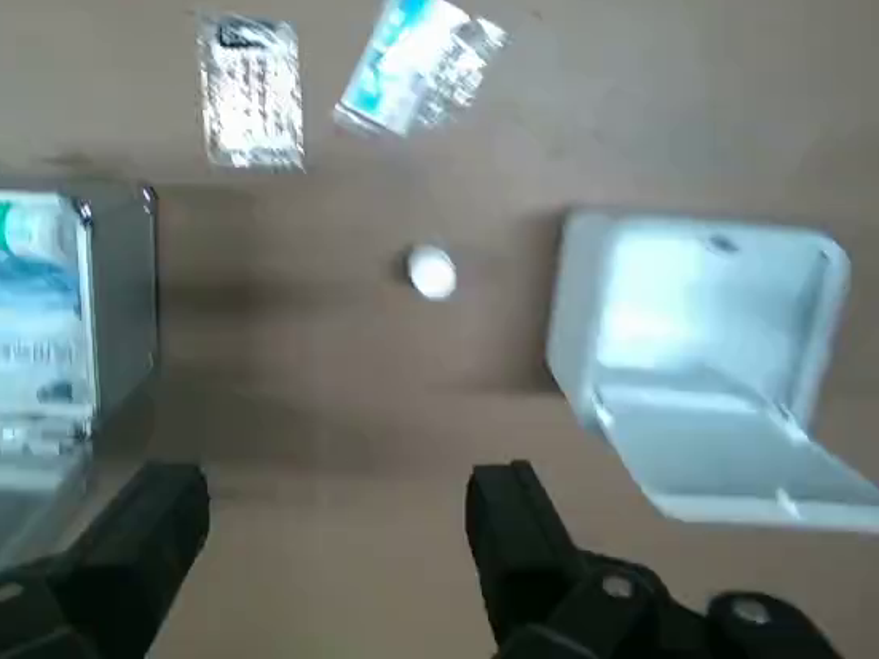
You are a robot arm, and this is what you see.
Input: In the camera image, which one lacks the other on its right side: the blue-and-white packet at x=420, y=58 or the brownish packet at x=254, y=91?
[A] the brownish packet [B] the blue-and-white packet
Output: B
Input: Taking x as the pixel column, increasing rightward, which object would argmax over x return: the blue-and-white packet at x=420, y=58 or the brownish packet at x=254, y=91?
[A] the blue-and-white packet [B] the brownish packet
Output: A
